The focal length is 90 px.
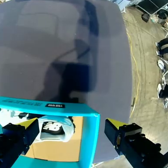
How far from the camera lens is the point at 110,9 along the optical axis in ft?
1.368

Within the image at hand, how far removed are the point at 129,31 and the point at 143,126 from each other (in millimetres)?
1826

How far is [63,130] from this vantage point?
0.916 ft

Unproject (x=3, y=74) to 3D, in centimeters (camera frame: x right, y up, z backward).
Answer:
(-33.2, 4.0, -27.9)

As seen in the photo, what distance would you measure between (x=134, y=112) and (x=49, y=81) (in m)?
1.483

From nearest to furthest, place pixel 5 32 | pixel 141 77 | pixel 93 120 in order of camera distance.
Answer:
pixel 93 120 → pixel 5 32 → pixel 141 77

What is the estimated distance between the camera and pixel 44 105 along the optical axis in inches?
9.63

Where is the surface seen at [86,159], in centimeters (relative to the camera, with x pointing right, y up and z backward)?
(1.7, -26.2, -24.5)

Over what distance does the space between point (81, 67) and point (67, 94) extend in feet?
0.384

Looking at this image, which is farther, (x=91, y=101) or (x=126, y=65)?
(x=126, y=65)

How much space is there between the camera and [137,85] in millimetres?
1369

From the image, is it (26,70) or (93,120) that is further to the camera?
(26,70)

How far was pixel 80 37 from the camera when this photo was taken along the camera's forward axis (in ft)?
1.190

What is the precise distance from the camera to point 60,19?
345 millimetres

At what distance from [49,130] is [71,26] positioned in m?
0.428

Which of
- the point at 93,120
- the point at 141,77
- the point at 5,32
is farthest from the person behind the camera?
the point at 141,77

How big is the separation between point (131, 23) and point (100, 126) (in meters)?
2.033

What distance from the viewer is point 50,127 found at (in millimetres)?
273

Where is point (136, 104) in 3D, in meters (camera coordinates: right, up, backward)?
(0.880, -0.329, -1.350)

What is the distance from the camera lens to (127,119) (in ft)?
1.318

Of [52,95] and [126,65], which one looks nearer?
[52,95]

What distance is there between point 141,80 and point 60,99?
1535 mm

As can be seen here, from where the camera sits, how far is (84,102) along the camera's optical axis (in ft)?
1.158
